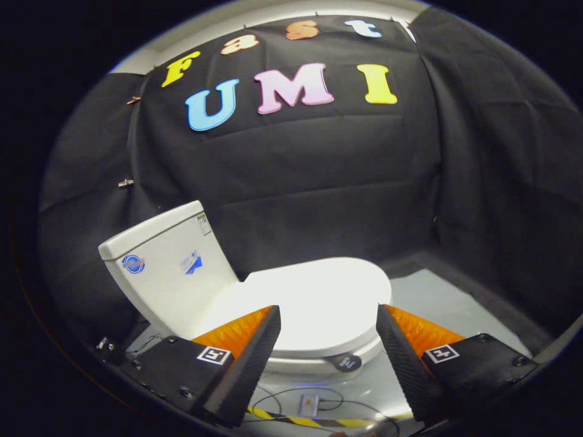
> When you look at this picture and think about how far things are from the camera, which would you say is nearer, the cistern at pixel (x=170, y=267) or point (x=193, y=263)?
cistern at pixel (x=170, y=267)
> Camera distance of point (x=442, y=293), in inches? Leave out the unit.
26.3
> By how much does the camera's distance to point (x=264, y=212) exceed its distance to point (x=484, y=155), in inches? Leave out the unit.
19.6
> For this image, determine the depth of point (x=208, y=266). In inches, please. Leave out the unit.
20.8
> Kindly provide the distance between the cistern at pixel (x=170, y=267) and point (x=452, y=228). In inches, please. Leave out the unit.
48.1
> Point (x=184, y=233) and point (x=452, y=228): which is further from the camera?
point (x=452, y=228)
